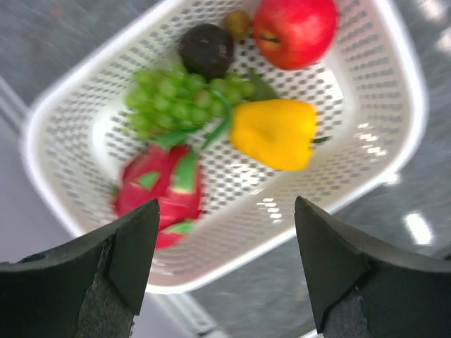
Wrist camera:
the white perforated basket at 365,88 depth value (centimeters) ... 29
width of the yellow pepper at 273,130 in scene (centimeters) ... 8
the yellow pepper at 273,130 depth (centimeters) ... 27
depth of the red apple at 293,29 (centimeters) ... 24
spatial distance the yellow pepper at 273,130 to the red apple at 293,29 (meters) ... 0.09
